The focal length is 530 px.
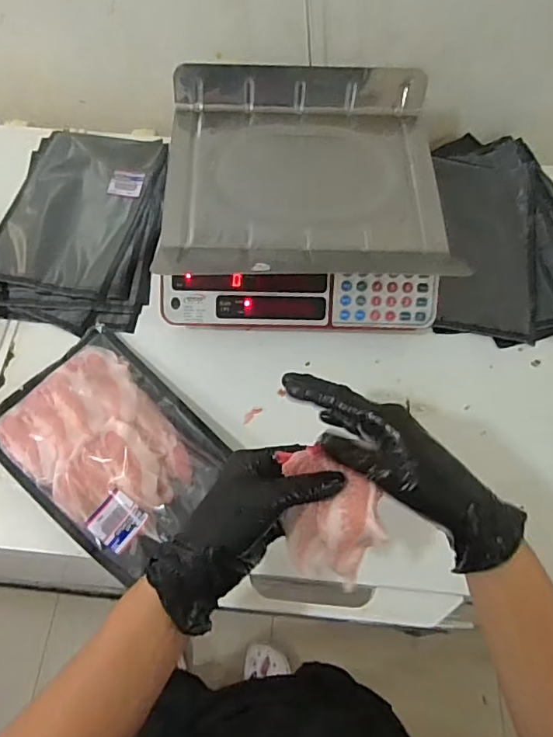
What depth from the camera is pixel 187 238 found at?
622mm

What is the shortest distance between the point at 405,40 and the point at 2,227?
0.65 m

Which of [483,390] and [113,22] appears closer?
[483,390]

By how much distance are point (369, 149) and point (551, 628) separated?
0.57 m

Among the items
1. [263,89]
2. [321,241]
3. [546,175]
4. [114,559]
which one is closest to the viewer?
[114,559]

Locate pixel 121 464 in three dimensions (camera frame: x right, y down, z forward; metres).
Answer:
(-0.172, 0.106, 0.583)

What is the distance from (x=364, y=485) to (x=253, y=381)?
0.927ft

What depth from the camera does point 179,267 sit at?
644 mm

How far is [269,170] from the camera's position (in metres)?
0.67

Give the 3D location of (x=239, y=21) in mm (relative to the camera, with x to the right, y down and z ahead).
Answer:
(-54, -505, 746)

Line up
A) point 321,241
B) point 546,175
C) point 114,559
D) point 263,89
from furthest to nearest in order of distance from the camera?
point 546,175
point 263,89
point 321,241
point 114,559

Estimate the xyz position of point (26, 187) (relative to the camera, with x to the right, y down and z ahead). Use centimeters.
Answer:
(-38.7, -27.9, 78.4)

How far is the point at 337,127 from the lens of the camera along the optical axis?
72.5cm

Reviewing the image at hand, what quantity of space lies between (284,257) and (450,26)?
1.469 ft

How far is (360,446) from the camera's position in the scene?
0.41 metres

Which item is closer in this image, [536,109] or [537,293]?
[537,293]

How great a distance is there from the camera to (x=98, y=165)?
31.59 inches

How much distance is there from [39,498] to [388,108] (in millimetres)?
675

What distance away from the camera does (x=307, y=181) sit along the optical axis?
67.2 cm

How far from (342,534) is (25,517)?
14.03 inches

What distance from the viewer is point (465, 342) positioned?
0.71 metres

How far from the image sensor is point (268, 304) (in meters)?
0.67
